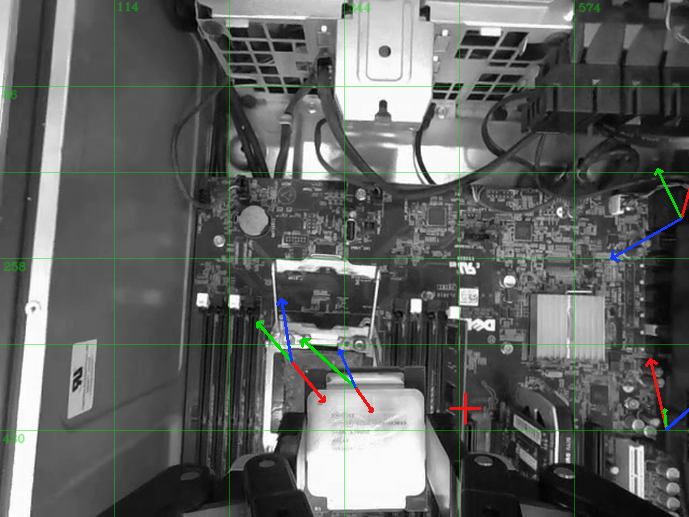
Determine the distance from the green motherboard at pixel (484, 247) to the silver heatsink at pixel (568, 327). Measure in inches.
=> 2.8 in.
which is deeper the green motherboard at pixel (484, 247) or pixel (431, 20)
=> The green motherboard at pixel (484, 247).
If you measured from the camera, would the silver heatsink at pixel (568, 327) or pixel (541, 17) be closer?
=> Pixel (541, 17).
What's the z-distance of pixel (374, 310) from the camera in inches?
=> 10.9 in.
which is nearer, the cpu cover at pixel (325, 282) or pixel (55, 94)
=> Pixel (55, 94).
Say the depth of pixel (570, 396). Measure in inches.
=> 10.9 in.
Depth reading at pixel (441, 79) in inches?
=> 10.7 in.
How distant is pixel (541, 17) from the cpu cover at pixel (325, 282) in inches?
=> 7.5 in.
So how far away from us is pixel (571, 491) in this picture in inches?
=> 3.8 in.
